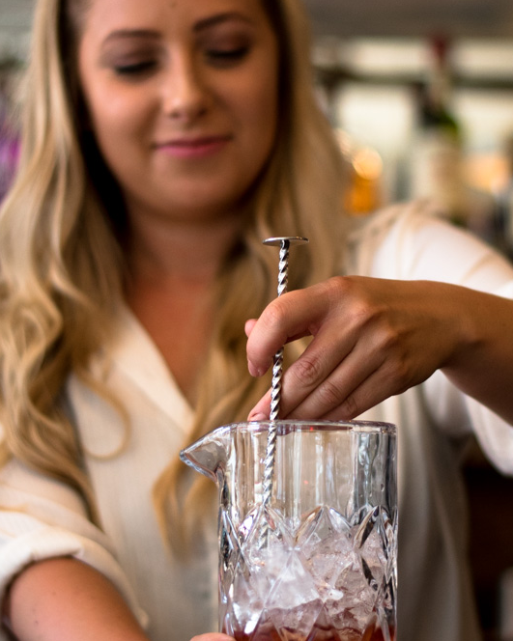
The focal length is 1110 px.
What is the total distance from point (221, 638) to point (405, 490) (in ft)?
1.86

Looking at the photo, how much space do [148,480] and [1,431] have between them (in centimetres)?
17

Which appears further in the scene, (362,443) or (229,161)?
(229,161)

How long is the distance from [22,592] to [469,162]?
150cm

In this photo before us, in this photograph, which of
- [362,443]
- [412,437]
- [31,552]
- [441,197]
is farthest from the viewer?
[441,197]

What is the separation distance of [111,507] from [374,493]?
0.59 metres

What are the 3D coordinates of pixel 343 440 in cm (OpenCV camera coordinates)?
(5, 7, 65)

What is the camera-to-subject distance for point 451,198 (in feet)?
6.74

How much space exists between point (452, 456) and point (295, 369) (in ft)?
2.04

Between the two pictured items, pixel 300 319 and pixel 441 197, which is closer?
pixel 300 319

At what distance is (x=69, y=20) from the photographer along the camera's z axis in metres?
1.36

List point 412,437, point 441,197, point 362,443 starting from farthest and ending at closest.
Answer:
1. point 441,197
2. point 412,437
3. point 362,443

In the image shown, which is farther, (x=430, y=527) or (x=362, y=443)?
(x=430, y=527)

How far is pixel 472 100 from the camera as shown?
2317 millimetres

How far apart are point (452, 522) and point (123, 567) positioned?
1.21ft

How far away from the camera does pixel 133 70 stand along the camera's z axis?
1.25 m

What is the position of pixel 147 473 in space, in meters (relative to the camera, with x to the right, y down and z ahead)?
(-0.12, 0.17, 1.22)

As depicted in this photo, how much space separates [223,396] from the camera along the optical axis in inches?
47.6

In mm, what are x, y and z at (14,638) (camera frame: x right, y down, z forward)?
(-224, 295, 1031)

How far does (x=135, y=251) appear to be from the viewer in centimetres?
142

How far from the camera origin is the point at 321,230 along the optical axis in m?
1.30

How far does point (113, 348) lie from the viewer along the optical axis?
4.24 ft

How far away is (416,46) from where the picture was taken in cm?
229
